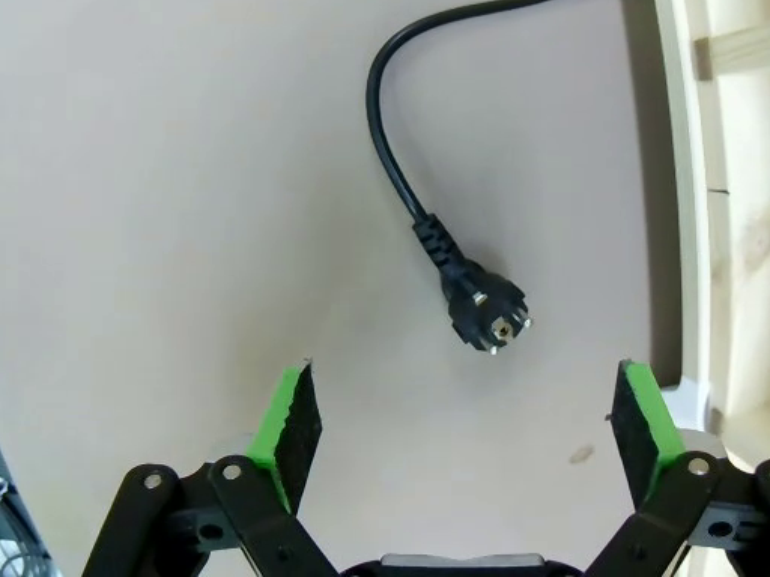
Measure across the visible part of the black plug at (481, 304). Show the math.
True span ≈ 6.2 cm
Edges: (421, 244), (515, 338)
Span in the image = √((515 − 421)² + (338 − 244)²) = 133 px
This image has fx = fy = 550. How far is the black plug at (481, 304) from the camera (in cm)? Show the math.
Distance from the camera = focal length × true span ÷ span in the image = 550 × 6.2 ÷ 133 = 25.6 cm
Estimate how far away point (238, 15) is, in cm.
23.7
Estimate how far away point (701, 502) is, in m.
0.084
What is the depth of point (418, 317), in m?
0.272
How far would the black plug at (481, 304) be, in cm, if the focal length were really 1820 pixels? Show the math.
Distance from the camera = focal length × true span ÷ span in the image = 1820 × 6.2 ÷ 133 = 84.8 cm
